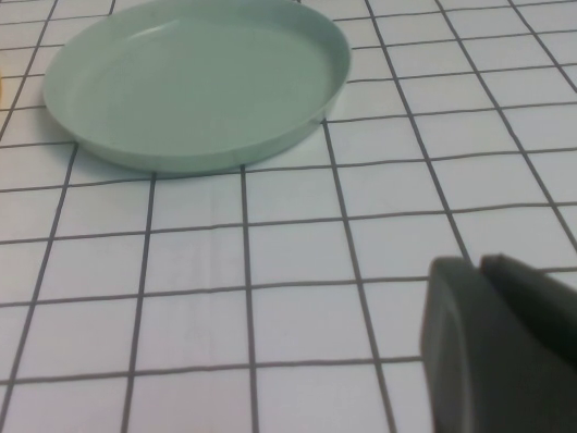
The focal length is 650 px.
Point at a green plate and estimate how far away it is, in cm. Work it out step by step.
Pixel: (197, 74)
Endpoints: (43, 97), (349, 69)
Span in pixels = sqrt((349 - 43)^2 + (97 - 69)^2) = 307 px
Actual span ≈ 18.3 cm
Depth = focal length * actual span / span in pixels = 650 * 18.3 / 307 = 38.7 cm
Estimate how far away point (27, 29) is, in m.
0.510
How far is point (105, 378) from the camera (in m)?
0.257
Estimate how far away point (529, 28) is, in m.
0.454
